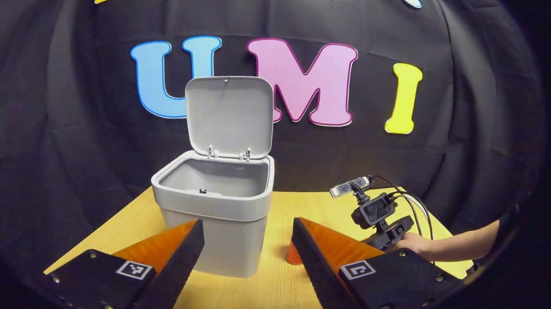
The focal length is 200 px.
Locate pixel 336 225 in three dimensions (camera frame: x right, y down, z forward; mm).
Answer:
(208, 271, 614)

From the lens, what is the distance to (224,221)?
29.1 cm

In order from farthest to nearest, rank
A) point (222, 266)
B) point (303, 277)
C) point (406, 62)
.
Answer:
1. point (406, 62)
2. point (303, 277)
3. point (222, 266)

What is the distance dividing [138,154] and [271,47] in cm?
68.9

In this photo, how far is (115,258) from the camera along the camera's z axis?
63mm

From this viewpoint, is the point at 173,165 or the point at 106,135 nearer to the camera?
the point at 173,165

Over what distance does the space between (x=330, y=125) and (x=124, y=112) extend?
0.769 meters

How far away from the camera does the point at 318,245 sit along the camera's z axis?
110 millimetres

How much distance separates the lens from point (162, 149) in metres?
0.681

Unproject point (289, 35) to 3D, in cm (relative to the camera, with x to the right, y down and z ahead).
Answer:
(5.9, -41.7, 52.5)

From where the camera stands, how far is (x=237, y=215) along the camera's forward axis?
28.4 centimetres

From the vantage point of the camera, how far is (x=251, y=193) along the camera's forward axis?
19.51 inches

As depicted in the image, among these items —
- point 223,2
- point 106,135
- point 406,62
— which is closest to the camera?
point 223,2

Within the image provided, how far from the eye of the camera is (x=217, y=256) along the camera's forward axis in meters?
0.344

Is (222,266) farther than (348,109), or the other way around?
(348,109)

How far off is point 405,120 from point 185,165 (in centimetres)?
77.6

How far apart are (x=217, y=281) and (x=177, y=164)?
0.332m

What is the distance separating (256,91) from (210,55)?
29.7cm

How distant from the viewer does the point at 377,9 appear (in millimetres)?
471

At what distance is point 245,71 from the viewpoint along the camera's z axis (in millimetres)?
572

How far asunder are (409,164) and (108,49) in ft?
4.515

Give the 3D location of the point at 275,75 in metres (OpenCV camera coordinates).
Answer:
(0.005, -0.277, 0.578)

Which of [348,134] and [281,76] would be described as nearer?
[281,76]
